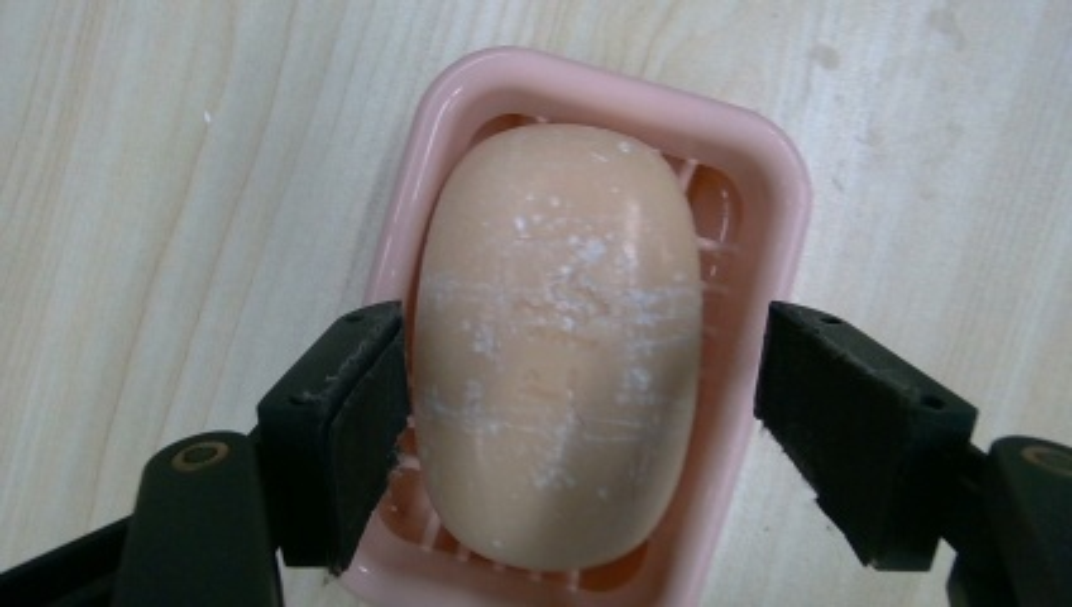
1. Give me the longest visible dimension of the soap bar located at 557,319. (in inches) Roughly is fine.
About 3 in, I think.
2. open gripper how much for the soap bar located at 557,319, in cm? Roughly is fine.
5 cm or so.
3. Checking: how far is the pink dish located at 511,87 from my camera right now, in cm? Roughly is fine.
Roughly 12 cm.
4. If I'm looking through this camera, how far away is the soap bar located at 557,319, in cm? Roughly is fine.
The depth is 8 cm.
